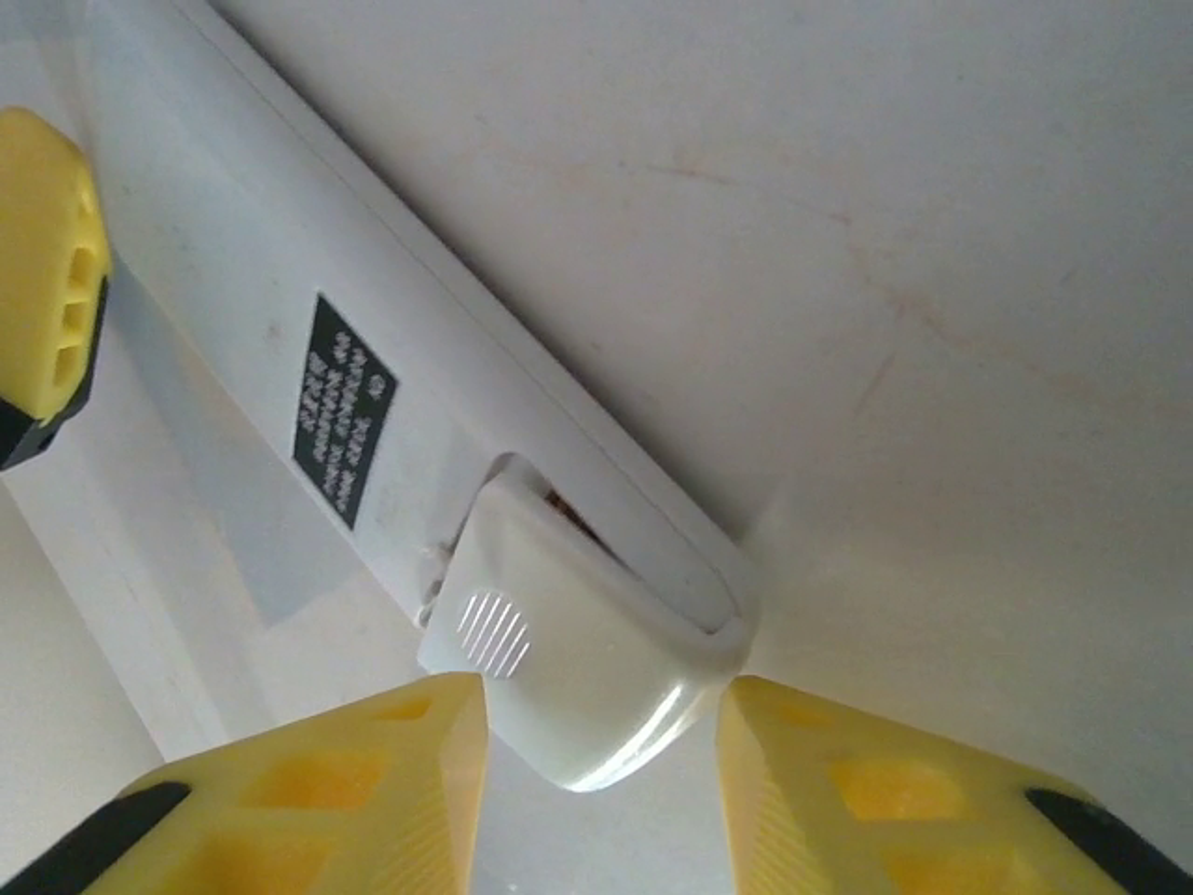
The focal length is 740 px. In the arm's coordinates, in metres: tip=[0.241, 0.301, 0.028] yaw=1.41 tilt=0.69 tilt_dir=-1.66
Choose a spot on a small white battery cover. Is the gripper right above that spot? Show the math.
Small white battery cover: at (560, 644)
Where the gripper would land: (603, 709)
Gap right in the picture ≈ -0.004 m
Gap up in the picture ≈ 0.012 m
Picture right, in the arm's axes = (cos(yaw), sin(yaw)) = (cos(1.41), sin(1.41)) = (0.160, 0.987)
Picture up, in the arm's axes = (-sin(yaw), cos(yaw)) = (-0.987, 0.160)
Move = gap right · picture right + gap up · picture up = -0.004 · (0.160, 0.987) + 0.012 · (-0.987, 0.160) = (-0.012, -0.002) m
New position = tip + move = (0.241, 0.301) + (-0.012, -0.002) = (0.229, 0.299) m
Distance to move = √((-0.012)² + (-0.002)²) = 0.012 m
Lined up (within 0.02 m)? 0.012 < 0.02, so yes
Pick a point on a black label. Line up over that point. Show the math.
Black label: at (345, 411)
Where the gripper would land: (603, 709)
Gap right in the picture ≈ -0.043 m
Gap up in the picture ≈ 0.030 m
Picture right, in the arm's axes = (cos(yaw), sin(yaw)) = (cos(1.41), sin(1.41)) = (0.160, 0.987)
Picture up, in the arm's axes = (-sin(yaw), cos(yaw)) = (-0.987, 0.160)
Move = gap right · picture right + gap up · picture up = -0.043 · (0.160, 0.987) + 0.030 · (-0.987, 0.160) = (-0.036, -0.038) m
New position = tip + move = (0.241, 0.301) + (-0.036, -0.038) = (0.205, 0.263) m
Distance to move = √((-0.036)² + (-0.038)²) = 0.052 m
Lined up already (within 0.02 m)? 0.052 ≥ 0.02, so no
